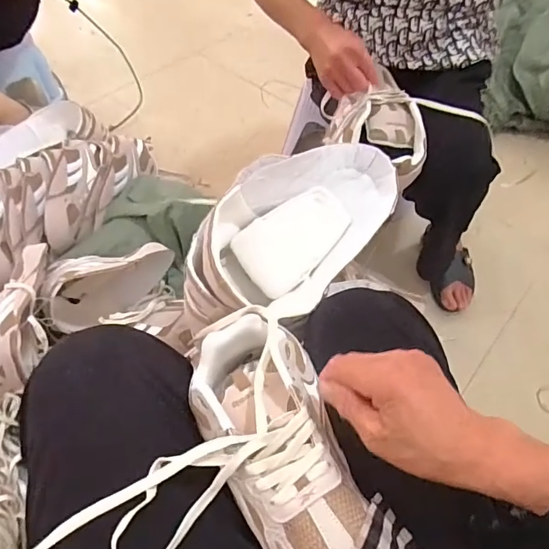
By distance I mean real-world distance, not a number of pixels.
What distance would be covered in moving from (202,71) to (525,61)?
933 mm

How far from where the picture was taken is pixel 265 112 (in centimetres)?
135.7

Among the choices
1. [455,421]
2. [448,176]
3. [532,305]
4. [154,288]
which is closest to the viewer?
[455,421]

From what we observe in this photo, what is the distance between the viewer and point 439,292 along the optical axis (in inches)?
38.34

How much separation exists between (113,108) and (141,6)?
752mm

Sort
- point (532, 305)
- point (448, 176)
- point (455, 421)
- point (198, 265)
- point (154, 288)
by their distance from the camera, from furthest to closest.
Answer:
1. point (532, 305)
2. point (154, 288)
3. point (448, 176)
4. point (198, 265)
5. point (455, 421)

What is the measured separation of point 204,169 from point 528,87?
0.959m

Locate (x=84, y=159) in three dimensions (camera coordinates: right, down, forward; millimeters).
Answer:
(-389, -235, 954)

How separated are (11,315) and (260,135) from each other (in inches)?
33.33

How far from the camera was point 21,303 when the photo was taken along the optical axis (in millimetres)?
698

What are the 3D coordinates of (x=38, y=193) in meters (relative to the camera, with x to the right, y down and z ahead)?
(-0.455, -0.156, 0.897)

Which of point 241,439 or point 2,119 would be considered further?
point 2,119

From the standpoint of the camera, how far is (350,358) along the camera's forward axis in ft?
1.099

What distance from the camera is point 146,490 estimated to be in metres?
0.330

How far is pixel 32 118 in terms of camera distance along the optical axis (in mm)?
1127

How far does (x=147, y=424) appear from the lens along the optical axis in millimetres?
369

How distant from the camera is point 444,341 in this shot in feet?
3.052

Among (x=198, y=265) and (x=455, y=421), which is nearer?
(x=455, y=421)

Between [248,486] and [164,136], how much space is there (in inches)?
43.81

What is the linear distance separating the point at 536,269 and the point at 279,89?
88.4 centimetres

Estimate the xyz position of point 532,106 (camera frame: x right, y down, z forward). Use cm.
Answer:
(74.0, -48.3, 133.4)

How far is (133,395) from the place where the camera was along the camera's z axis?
0.375 meters

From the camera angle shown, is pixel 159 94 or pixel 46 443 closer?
pixel 46 443
